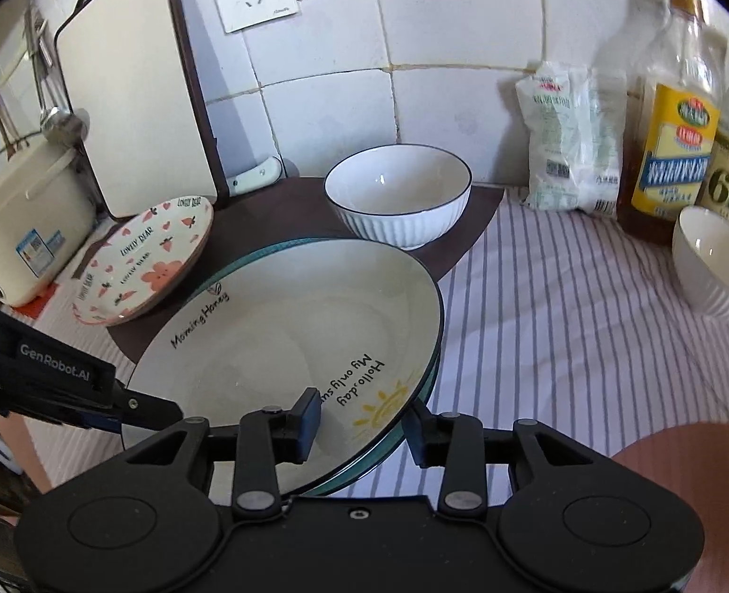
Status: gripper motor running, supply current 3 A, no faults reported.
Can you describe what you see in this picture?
A black gripper is in front of a large white plate with lettering and a yellow sun, with bowls, a floral plate, a white packet and a bottle around it on a striped cloth by a tiled wall.
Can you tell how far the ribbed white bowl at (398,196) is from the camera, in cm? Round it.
about 31 cm
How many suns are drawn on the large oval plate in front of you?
There is one sun drawn on the plate.
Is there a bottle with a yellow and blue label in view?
Yes, a bottle with a yellow and blue label stands at the right.
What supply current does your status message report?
The status message reports a supply current of 3 A.
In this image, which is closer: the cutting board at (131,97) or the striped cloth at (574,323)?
the striped cloth
